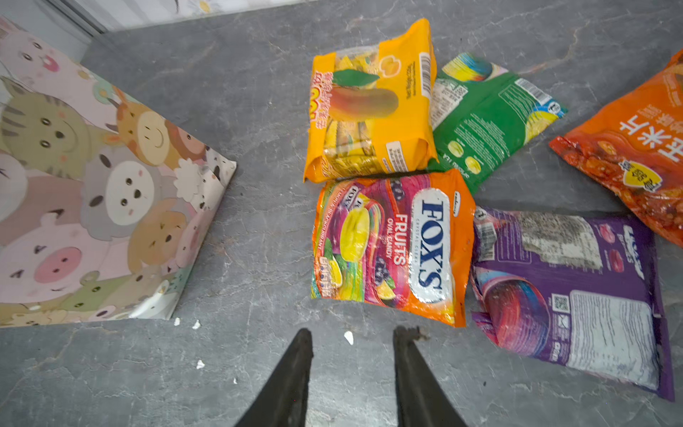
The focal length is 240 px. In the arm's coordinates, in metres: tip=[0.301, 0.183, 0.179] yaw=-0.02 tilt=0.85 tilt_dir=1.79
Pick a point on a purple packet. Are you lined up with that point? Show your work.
Purple packet: at (569, 295)
Where the gripper would land, going straight down: (391, 316)
Error right in the image: about 0.143 m
Error up in the image: about 0.016 m
Image right, in the arm's axes = (cos(yaw), sin(yaw)) = (cos(-0.02), sin(-0.02)) = (1.000, -0.020)
Image up, in the arm's axes = (-sin(yaw), cos(yaw)) = (0.020, 1.000)
Move = error right * image right + error up * image up = 0.143 * (1.000, -0.020) + 0.016 * (0.020, 1.000) = (0.143, 0.013) m
Goal = tip + move = (0.301, 0.183) + (0.143, 0.013) = (0.444, 0.196) m
Distance to move = sqrt(0.143^2 + 0.013^2) = 0.144 m
Lined up (within 0.02 m)? 0.144 >= 0.02, so no
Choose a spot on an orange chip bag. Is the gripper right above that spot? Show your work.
Orange chip bag: at (636, 148)
Where the gripper would land, going straight down: (391, 316)
Error right in the image: about 0.239 m
Error up in the image: about 0.139 m
Image right, in the arm's axes = (cos(yaw), sin(yaw)) = (cos(-0.02), sin(-0.02)) = (1.000, -0.020)
Image up, in the arm's axes = (-sin(yaw), cos(yaw)) = (0.020, 1.000)
Move = error right * image right + error up * image up = 0.239 * (1.000, -0.020) + 0.139 * (0.020, 1.000) = (0.242, 0.134) m
Goal = tip + move = (0.301, 0.183) + (0.242, 0.134) = (0.543, 0.317) m
Distance to move = sqrt(0.242^2 + 0.134^2) = 0.277 m
Lined up (within 0.02 m)? 0.277 >= 0.02, so no
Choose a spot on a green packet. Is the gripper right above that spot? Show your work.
Green packet: at (487, 122)
Where the gripper would land, going straight down: (391, 316)
Error right in the image: about 0.114 m
Error up in the image: about 0.175 m
Image right, in the arm's axes = (cos(yaw), sin(yaw)) = (cos(-0.02), sin(-0.02)) = (1.000, -0.020)
Image up, in the arm's axes = (-sin(yaw), cos(yaw)) = (0.020, 1.000)
Move = error right * image right + error up * image up = 0.114 * (1.000, -0.020) + 0.175 * (0.020, 1.000) = (0.118, 0.173) m
Goal = tip + move = (0.301, 0.183) + (0.118, 0.173) = (0.419, 0.356) m
Distance to move = sqrt(0.118^2 + 0.173^2) = 0.209 m
Lined up (within 0.02 m)? 0.209 >= 0.02, so no
